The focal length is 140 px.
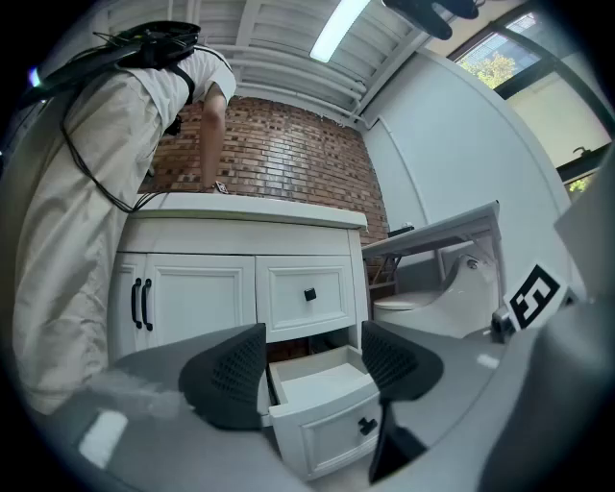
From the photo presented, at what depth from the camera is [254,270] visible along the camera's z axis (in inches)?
13.54

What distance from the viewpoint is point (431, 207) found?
841 mm

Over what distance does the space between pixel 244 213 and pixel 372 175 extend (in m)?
1.37

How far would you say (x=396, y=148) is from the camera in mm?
1043

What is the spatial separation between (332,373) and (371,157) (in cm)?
173.4

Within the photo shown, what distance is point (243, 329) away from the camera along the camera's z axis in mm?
77

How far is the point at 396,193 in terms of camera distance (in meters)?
1.10

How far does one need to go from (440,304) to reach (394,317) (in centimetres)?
21.0

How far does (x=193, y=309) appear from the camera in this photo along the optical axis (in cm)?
27.2

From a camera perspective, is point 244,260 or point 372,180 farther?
point 372,180

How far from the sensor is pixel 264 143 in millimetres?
937

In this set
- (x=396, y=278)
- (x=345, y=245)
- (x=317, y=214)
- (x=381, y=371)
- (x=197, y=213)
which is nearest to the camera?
(x=381, y=371)

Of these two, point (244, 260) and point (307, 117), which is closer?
point (244, 260)

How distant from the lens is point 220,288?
0.31m

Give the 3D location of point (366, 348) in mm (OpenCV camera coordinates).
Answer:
(37, 65, 79)

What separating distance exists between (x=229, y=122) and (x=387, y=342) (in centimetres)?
150.9

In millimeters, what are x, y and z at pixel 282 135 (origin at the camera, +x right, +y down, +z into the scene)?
(-225, -920, 1008)
